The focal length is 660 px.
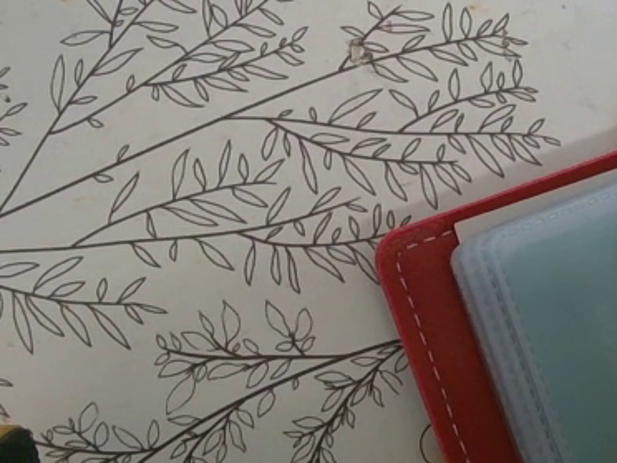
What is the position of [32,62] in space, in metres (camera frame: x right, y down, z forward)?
(-0.047, -0.029, 0.112)

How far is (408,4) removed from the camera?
0.11 m

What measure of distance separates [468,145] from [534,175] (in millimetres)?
12

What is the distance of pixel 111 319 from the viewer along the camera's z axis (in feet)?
0.36

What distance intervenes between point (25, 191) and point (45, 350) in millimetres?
27

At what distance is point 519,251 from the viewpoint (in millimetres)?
95

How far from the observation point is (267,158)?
0.11 m

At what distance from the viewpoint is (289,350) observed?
0.357 feet

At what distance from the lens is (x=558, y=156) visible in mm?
106

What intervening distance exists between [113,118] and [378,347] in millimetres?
59

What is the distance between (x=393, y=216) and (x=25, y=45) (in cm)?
6.9

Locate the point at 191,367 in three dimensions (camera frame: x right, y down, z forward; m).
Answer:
(-0.019, 0.022, 0.110)

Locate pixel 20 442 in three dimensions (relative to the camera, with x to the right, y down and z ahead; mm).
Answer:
(-40, 29, 93)

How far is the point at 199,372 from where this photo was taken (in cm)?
11.0

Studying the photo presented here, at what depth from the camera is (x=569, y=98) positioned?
0.350 ft

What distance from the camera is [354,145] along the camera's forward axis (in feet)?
0.36

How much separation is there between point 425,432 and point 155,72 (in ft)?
0.25
